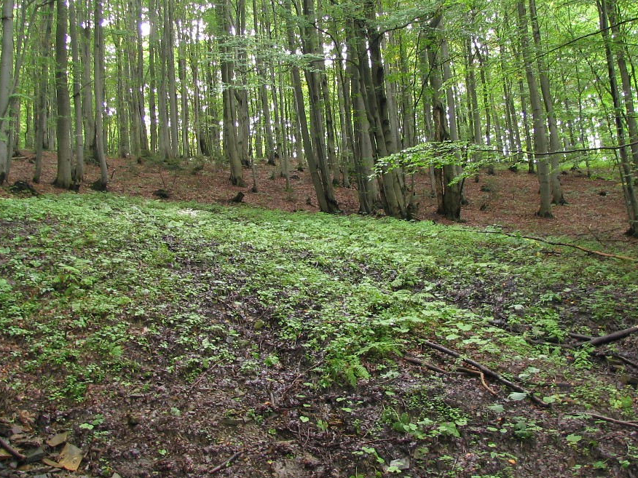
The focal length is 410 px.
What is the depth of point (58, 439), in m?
3.215
